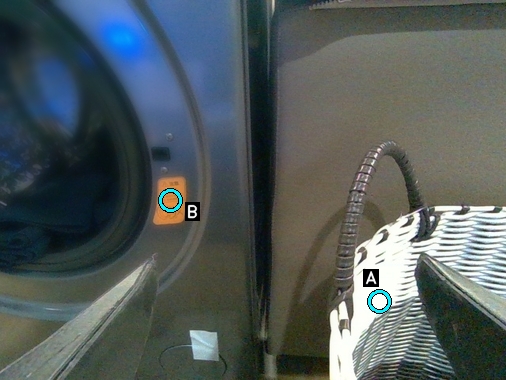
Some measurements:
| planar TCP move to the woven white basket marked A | Right: 118 millimetres / down: 180 millimetres. |
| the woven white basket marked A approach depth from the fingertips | 142 millimetres. |
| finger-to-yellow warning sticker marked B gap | 264 millimetres. |
